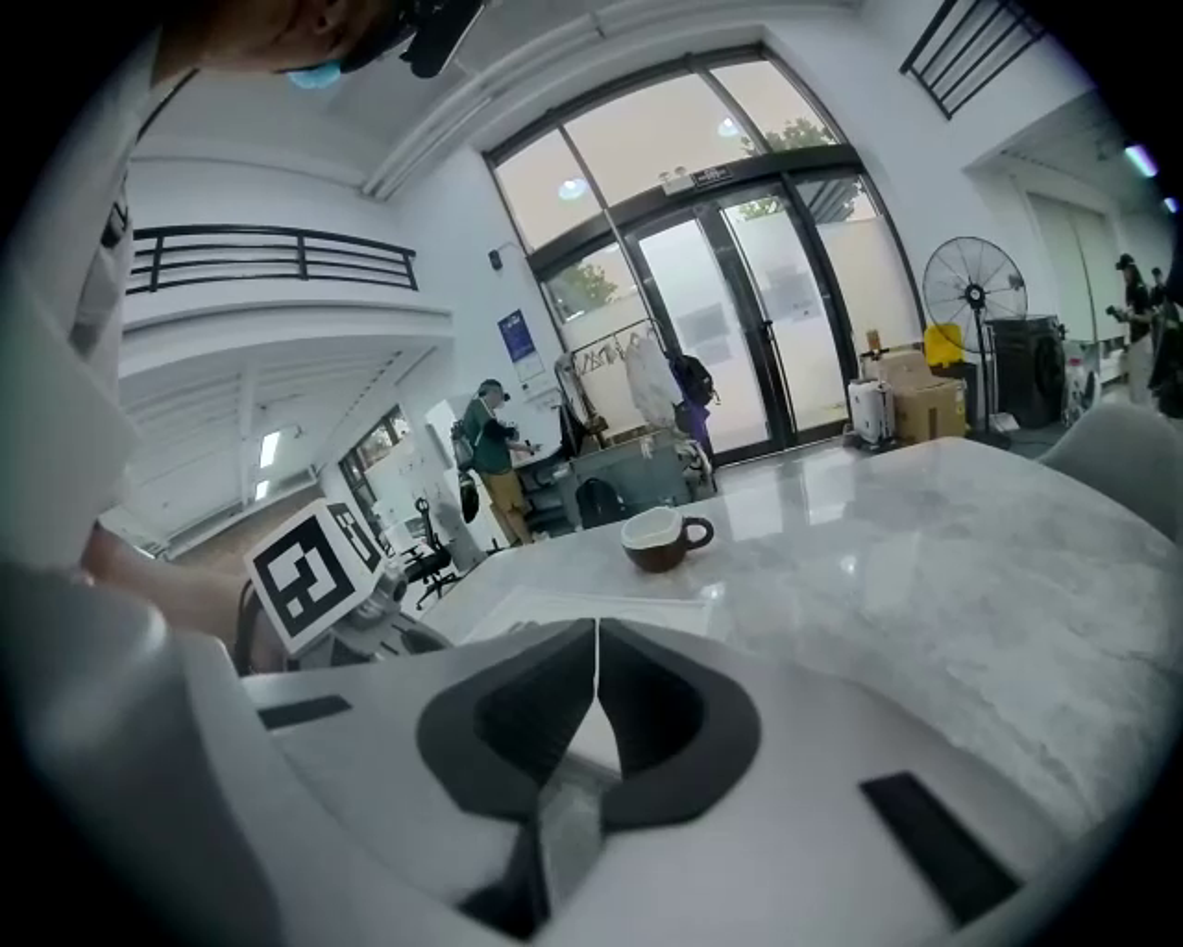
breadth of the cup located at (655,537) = 0.4ft.
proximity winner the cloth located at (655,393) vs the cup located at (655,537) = The cup.
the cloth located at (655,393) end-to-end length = 2.5ft.
